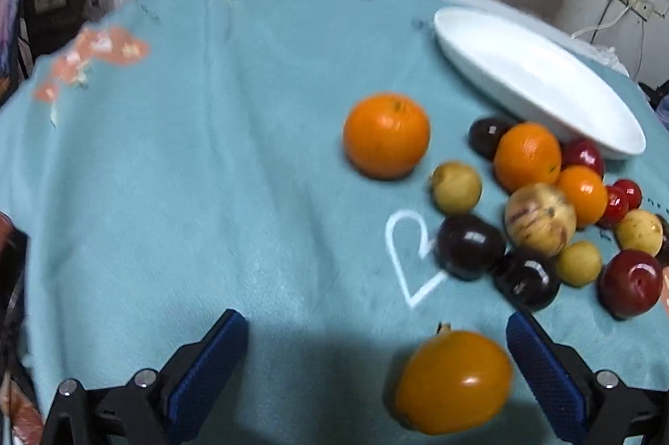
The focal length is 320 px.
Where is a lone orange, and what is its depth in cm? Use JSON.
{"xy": [387, 135], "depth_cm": 14.8}
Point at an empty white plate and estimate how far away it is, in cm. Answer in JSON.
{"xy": [542, 78], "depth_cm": 31.1}
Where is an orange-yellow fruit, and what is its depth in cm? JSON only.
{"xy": [452, 382], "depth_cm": 8.4}
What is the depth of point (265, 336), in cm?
11.0
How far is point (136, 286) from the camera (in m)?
0.105
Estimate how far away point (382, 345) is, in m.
0.118
